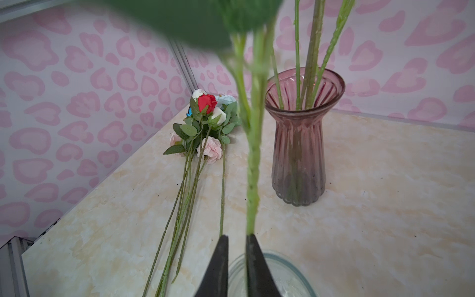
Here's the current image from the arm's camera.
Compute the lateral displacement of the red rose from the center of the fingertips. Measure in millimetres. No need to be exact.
75 mm to the left
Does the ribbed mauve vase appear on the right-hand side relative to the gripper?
yes
